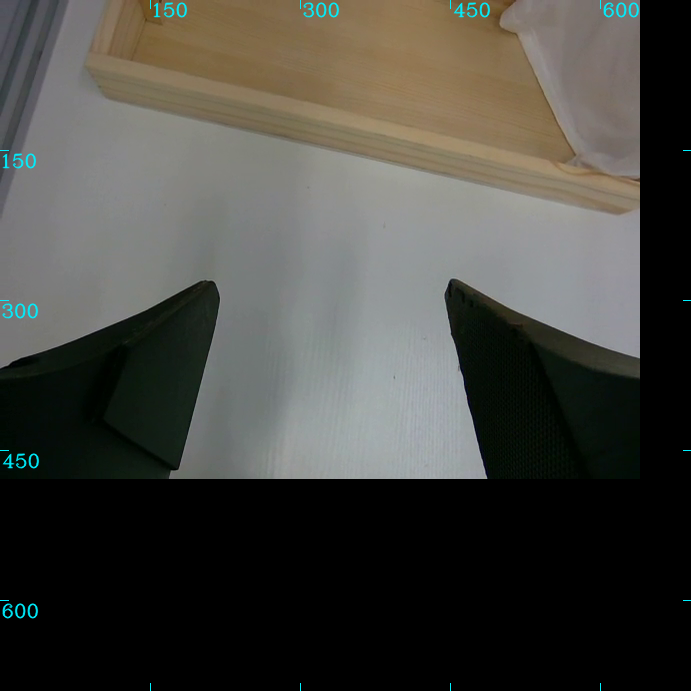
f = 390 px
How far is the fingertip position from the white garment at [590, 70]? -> roughly 0.436 m
